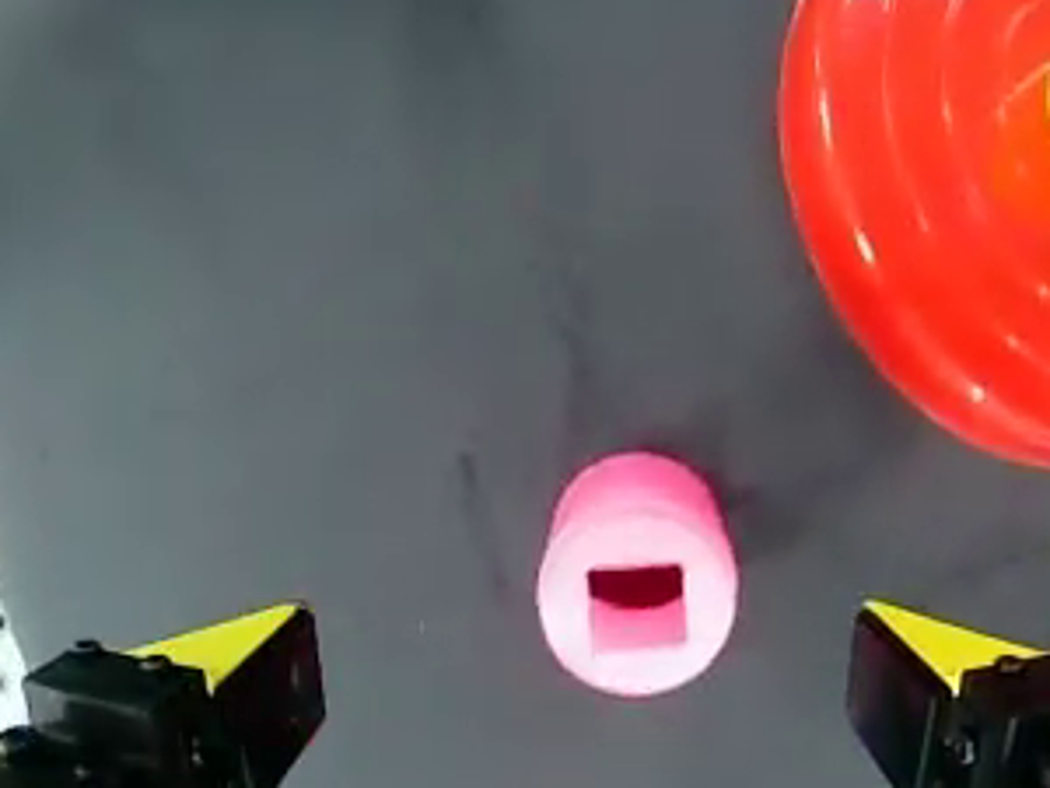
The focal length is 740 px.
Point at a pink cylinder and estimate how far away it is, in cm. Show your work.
Position in the image: (638, 565)
Edge pixels: (540, 574), (736, 574)
Size in pixels = 736 - 540 = 196 px
Real size ≈ 3.3 cm
Distance = focal length · real size / size in pixels = 740 · 3.3 / 196 = 12.5 cm
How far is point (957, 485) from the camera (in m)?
0.172
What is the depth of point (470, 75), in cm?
17.4
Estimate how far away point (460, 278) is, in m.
0.175
